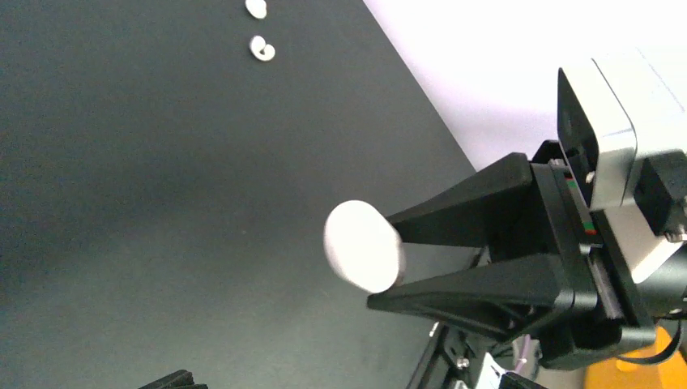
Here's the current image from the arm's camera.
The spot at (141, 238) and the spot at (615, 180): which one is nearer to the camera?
The spot at (615, 180)
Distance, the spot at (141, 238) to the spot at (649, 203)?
About 28 cm
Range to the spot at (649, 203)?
About 11 cm
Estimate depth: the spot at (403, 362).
About 37 cm
